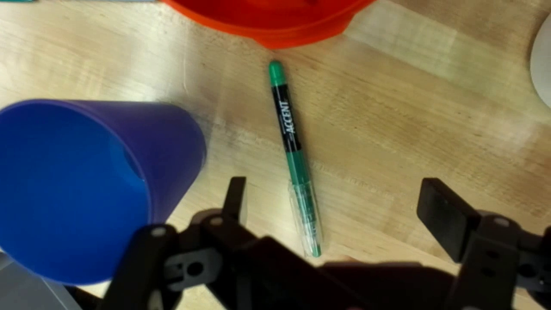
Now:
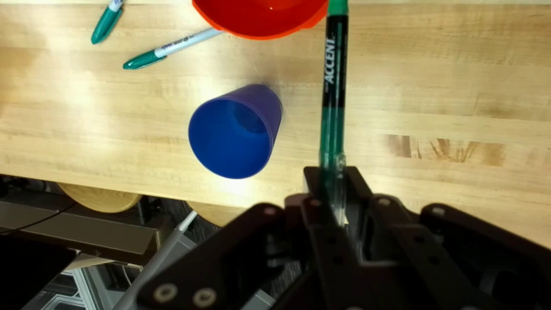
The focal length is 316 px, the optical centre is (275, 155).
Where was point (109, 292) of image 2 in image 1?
out of view
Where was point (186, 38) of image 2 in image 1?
out of view
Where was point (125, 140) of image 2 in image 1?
out of view
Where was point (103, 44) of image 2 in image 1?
out of view
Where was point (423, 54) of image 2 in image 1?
[442, 161]
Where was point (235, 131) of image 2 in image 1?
[111, 168]
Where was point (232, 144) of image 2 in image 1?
[89, 193]
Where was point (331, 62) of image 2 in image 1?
moved
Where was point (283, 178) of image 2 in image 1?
hidden
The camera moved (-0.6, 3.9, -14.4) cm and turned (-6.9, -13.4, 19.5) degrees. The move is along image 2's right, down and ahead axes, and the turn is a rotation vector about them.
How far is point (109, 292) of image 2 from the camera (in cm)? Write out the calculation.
Match in image 1: out of view, so can't triangulate
Depth ≈ 202.6 cm
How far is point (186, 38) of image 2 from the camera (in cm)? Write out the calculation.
Match in image 1: out of view, so can't triangulate
Depth ≈ 35.1 cm
